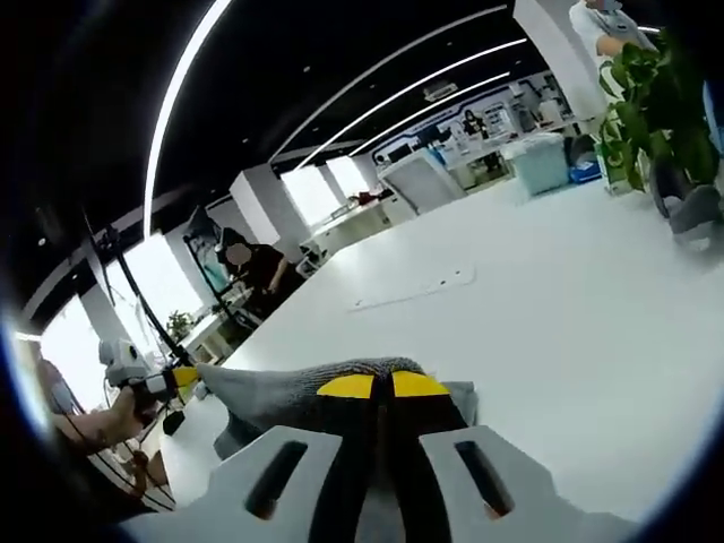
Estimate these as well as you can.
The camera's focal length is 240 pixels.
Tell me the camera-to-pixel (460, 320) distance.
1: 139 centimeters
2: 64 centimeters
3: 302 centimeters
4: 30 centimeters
4
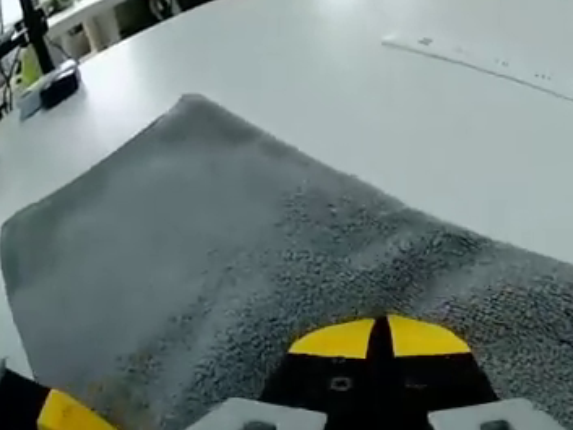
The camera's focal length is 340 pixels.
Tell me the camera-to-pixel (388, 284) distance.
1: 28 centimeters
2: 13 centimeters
2
